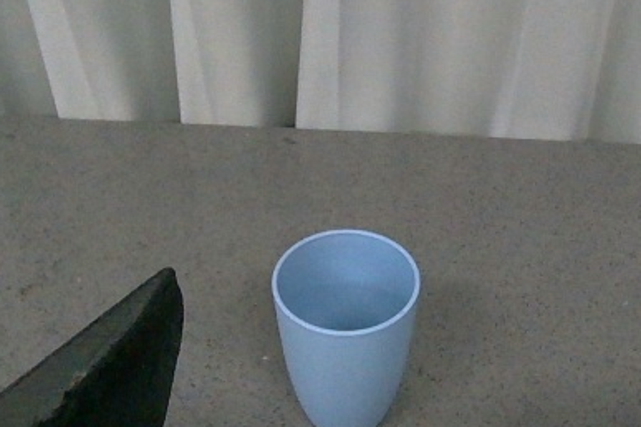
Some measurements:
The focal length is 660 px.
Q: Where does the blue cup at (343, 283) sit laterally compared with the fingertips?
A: Left by 3.5 cm
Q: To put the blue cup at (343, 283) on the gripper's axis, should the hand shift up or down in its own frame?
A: Down
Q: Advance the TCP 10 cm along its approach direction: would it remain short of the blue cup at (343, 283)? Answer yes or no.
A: Yes
